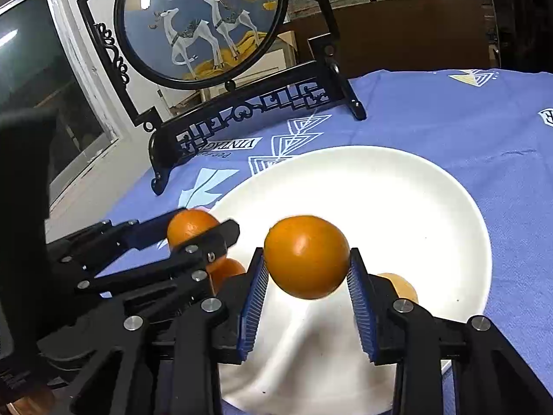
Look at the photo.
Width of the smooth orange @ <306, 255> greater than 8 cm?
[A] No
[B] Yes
[A]
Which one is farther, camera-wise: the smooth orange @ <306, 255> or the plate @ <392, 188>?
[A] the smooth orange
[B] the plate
[B]
